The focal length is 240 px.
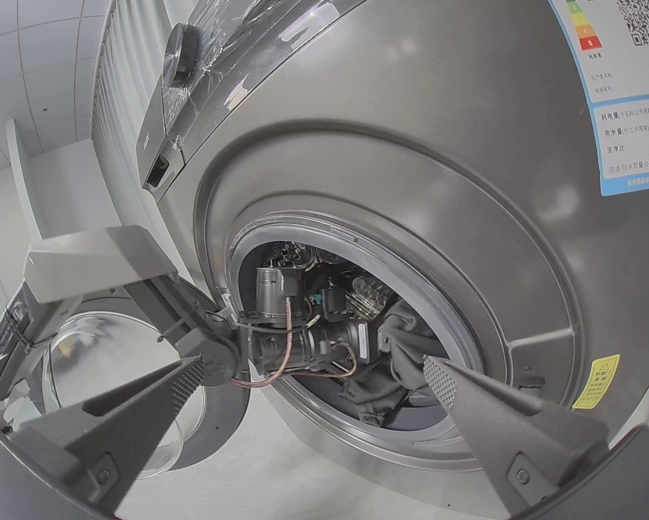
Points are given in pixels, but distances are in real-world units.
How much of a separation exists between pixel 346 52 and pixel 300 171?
0.082 metres

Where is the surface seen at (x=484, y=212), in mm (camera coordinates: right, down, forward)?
(78, -21, 102)

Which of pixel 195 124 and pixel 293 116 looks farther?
pixel 195 124

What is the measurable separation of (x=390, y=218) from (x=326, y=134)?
2.46 inches

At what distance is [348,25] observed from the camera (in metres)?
0.082

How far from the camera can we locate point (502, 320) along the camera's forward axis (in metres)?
0.125

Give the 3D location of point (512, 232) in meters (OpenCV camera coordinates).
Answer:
(0.091, -0.012, 0.097)

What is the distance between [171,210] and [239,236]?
0.175 meters

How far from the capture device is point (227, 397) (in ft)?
1.212

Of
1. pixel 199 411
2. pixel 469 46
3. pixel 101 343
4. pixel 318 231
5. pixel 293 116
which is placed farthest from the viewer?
pixel 199 411

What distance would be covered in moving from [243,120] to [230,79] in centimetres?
3.2

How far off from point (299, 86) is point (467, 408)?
0.173 metres

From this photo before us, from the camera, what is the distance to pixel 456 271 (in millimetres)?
132

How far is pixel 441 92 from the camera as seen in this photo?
3.24 inches

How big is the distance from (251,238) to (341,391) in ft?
0.947

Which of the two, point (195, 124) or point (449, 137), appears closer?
point (449, 137)

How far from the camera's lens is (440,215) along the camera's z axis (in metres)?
0.118

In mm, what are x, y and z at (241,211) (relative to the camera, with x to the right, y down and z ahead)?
(-83, -48, 227)

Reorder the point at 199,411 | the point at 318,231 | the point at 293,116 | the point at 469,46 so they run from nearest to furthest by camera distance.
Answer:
1. the point at 469,46
2. the point at 293,116
3. the point at 318,231
4. the point at 199,411

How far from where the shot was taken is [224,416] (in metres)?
0.373

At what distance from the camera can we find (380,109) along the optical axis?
0.101 m

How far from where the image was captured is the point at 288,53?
0.105 metres

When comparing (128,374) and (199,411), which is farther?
(199,411)
